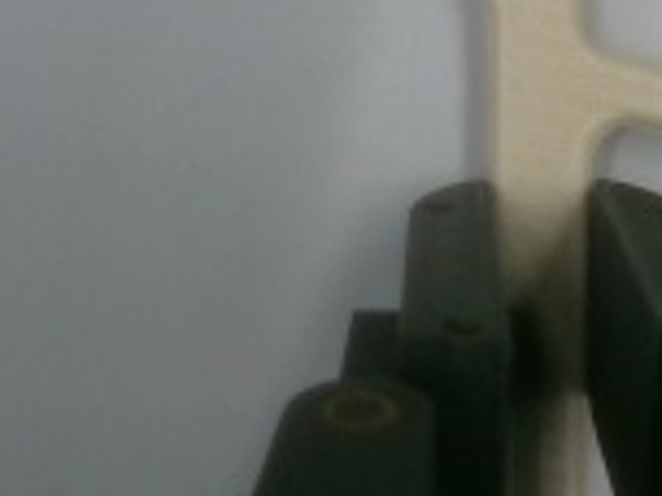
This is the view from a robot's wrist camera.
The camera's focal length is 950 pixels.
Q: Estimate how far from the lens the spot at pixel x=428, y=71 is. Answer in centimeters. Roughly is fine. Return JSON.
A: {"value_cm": 9}
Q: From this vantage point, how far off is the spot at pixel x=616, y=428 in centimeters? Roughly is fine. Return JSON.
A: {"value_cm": 8}
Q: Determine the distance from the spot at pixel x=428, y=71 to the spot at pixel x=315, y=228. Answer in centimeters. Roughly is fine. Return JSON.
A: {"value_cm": 2}
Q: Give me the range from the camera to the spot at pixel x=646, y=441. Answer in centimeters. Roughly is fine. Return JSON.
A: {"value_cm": 7}
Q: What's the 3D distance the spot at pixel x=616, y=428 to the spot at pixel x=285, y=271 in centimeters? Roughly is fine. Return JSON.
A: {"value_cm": 3}
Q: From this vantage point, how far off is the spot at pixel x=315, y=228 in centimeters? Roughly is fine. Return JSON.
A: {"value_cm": 9}
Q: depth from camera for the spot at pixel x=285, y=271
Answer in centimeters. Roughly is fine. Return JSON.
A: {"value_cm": 9}
